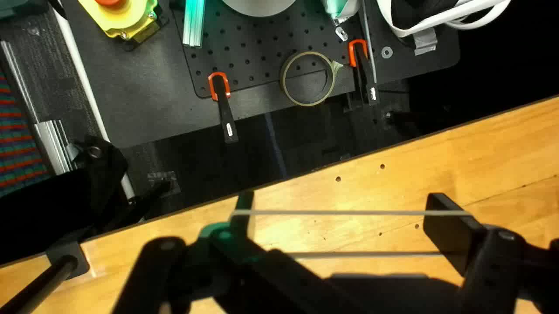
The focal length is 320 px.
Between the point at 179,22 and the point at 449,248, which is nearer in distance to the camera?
the point at 449,248

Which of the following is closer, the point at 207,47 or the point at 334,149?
the point at 207,47

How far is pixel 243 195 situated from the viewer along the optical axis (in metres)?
0.150

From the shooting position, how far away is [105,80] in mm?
474

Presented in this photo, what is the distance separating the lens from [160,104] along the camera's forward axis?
0.490m

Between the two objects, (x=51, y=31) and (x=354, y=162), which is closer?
(x=354, y=162)

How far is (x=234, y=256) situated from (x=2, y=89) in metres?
1.620

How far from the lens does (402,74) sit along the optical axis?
21.02 inches

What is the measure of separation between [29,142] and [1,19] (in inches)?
19.24

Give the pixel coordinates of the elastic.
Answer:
(349,213)

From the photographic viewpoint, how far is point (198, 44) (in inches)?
18.72

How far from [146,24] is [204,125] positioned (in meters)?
0.161

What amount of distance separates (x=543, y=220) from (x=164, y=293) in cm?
74.3

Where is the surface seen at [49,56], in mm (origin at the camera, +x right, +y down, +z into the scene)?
(-952, -419, 1318)

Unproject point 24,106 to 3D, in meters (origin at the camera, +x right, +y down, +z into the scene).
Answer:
(-1.059, -0.214, 1.322)

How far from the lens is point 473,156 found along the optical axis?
0.564m

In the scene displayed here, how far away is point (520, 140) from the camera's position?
57.2 centimetres

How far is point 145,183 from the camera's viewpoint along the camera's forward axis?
1444 millimetres
